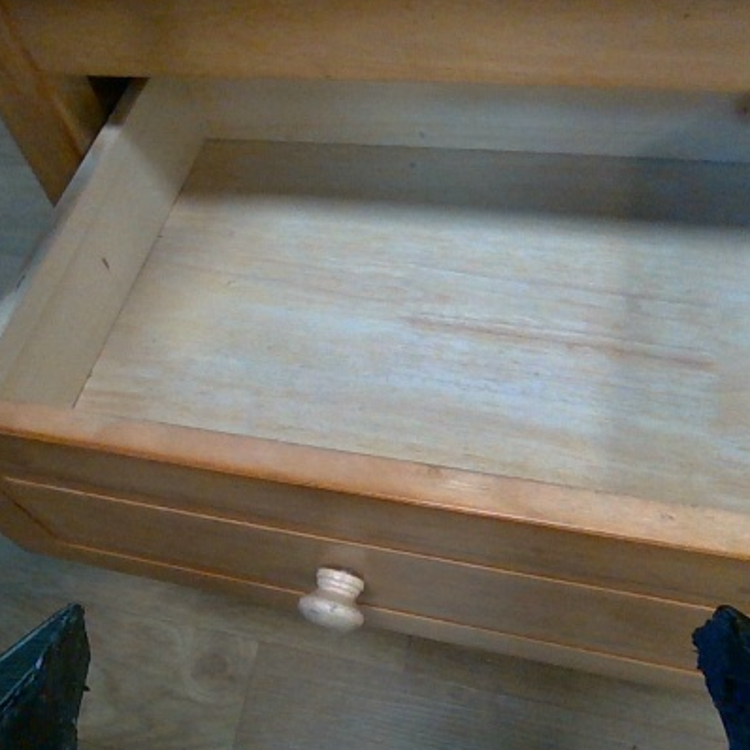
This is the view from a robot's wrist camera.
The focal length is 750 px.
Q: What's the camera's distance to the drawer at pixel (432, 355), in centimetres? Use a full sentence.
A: In camera coordinates, the drawer at pixel (432, 355) has a depth of 36.8 cm.
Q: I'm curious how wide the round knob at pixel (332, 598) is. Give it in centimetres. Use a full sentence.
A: The round knob at pixel (332, 598) has a width of 2.1 cm.
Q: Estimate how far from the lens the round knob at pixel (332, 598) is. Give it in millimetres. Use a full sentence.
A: From where the picture was taken, the round knob at pixel (332, 598) is about 275 mm away.
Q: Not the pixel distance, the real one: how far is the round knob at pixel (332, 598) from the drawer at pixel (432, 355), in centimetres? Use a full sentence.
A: Going straight from the round knob at pixel (332, 598) to the drawer at pixel (432, 355) covers 14.6 cm.
